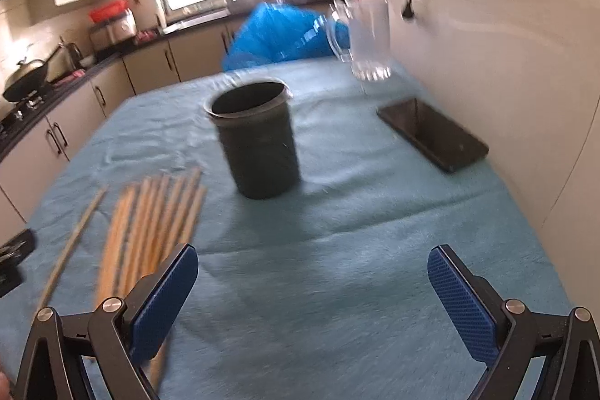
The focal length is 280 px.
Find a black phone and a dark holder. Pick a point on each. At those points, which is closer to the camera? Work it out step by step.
Black phone: at (437, 136), depth ≈ 32.3 cm
Dark holder: at (250, 116), depth ≈ 22.5 cm
Compare the depths: 22.5 < 32.3
Closer to the camera: dark holder
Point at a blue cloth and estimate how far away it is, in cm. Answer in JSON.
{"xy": [313, 327], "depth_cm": 17.4}
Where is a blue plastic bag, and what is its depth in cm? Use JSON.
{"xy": [276, 33], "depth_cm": 82.1}
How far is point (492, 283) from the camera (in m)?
0.174
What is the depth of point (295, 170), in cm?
29.4
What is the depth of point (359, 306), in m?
0.183
